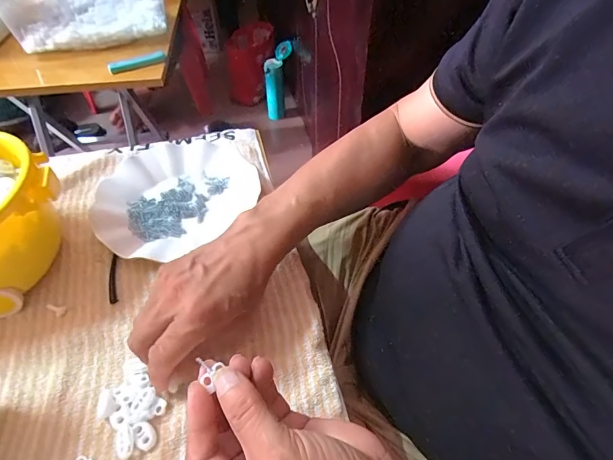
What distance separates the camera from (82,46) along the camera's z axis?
709 mm

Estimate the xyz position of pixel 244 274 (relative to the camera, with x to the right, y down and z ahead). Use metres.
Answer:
(-0.050, 0.036, 0.307)

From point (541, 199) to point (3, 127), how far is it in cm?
161.3

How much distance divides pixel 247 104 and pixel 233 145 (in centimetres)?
110.0

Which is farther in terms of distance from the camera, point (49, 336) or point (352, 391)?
point (352, 391)

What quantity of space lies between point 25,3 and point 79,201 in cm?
64.6

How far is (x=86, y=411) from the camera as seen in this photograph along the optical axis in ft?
1.003

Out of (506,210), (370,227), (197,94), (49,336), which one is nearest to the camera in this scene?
(506,210)

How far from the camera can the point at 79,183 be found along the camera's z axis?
480mm

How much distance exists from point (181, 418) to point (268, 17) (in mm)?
1536

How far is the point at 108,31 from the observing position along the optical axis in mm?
740

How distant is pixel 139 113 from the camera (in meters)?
1.323

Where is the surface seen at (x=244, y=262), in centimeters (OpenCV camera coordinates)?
(-5.0, 2.7, 31.2)

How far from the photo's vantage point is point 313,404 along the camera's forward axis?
0.308 m

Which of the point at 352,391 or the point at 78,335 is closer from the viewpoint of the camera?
the point at 78,335

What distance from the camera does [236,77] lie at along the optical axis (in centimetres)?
149.0

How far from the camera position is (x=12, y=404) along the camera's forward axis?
30.9 cm

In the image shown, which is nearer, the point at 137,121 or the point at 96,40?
the point at 96,40

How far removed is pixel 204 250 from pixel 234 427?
152 mm

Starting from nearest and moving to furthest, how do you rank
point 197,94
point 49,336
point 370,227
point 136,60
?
1. point 49,336
2. point 370,227
3. point 136,60
4. point 197,94

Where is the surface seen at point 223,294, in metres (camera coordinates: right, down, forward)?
(-0.063, 0.049, 0.290)

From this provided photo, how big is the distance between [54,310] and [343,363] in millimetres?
289

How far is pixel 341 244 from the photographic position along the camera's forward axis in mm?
472
